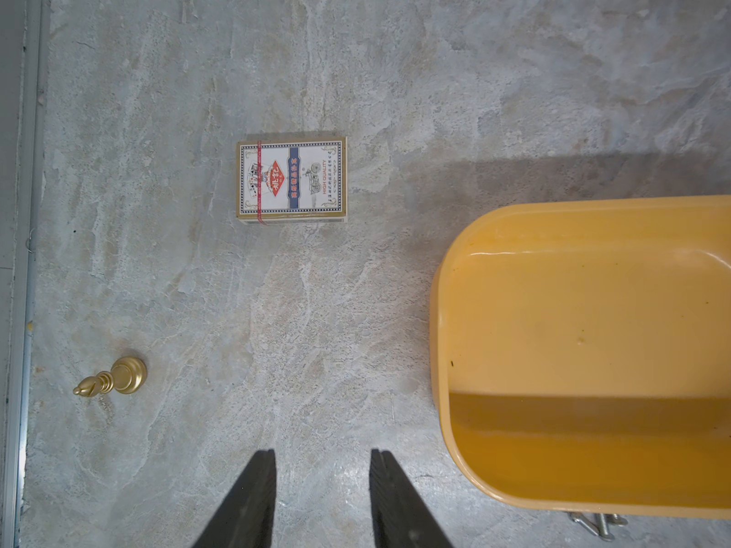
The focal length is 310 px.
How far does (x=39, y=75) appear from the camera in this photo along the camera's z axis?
25.2 centimetres

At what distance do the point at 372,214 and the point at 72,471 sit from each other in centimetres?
32.7

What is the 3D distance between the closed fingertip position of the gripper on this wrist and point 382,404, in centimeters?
15.9

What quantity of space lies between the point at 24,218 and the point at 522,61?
17.94 inches

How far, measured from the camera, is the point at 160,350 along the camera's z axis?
237 millimetres

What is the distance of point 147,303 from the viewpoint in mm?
239

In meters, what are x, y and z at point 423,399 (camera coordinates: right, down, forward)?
(0.044, 0.093, 0.245)

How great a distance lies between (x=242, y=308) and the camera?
24.3 centimetres

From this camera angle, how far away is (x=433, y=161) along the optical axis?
259mm

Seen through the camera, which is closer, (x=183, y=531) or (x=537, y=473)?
(x=537, y=473)

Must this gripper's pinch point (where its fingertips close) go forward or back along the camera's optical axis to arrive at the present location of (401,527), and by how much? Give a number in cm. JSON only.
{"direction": "back", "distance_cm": 3.0}

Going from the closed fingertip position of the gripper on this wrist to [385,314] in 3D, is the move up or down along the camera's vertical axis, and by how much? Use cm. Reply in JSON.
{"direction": "up", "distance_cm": 2.3}

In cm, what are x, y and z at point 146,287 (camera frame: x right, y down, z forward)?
(-18.8, 1.0, 24.0)

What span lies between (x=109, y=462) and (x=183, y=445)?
68mm

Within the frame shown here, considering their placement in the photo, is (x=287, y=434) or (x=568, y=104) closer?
(x=287, y=434)

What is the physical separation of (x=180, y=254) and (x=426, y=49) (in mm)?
258

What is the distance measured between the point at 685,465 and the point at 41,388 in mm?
488

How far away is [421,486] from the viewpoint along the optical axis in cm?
24.0

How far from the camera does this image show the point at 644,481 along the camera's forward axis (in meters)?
0.205

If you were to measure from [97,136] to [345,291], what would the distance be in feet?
0.839

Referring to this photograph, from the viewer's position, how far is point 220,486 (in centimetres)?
23.1

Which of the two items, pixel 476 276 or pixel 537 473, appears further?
pixel 476 276

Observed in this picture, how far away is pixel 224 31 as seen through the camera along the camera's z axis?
25.9 centimetres

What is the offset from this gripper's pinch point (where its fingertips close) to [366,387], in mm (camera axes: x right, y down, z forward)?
(12, 31, 151)

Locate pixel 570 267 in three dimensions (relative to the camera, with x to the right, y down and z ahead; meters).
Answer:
(0.150, -0.004, 0.253)
